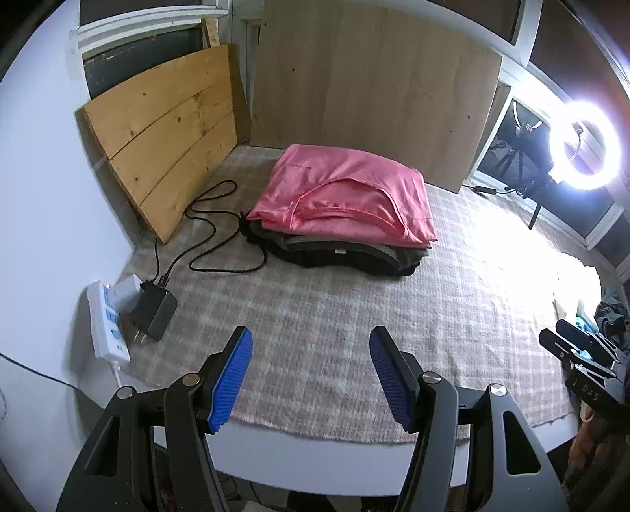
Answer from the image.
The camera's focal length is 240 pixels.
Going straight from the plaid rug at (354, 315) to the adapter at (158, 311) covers 25.5 centimeters.
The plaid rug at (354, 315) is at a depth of 31.2 centimeters.
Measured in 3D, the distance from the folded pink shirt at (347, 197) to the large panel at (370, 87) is 29.4 centimeters.
